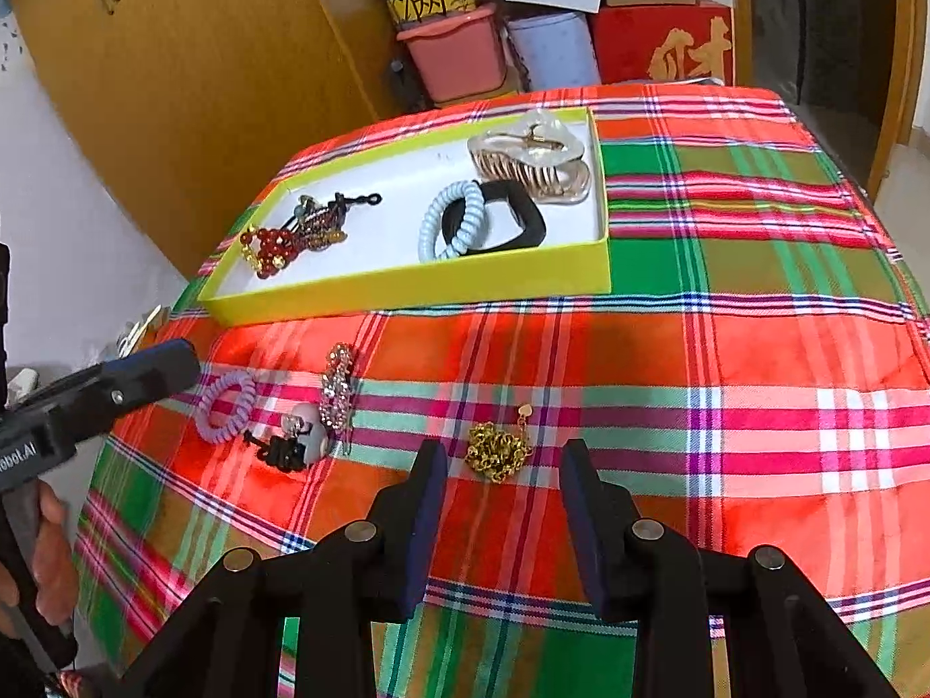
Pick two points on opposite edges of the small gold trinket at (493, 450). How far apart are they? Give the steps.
Real size ≈ 2.6 cm
Edge pixels: (466, 461), (526, 437)
Size in the image = √((526 - 466)² + (461 - 437)²) = 65 px
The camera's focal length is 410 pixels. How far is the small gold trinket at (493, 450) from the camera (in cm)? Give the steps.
Depth = focal length · real size / size in the image = 410 · 2.6 / 65 = 16.4 cm
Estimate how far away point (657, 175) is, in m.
0.24
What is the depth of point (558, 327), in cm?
18.9
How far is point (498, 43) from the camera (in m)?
0.78
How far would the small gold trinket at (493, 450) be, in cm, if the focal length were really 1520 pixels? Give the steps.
Depth = focal length · real size / size in the image = 1520 · 2.6 / 65 = 60.8 cm
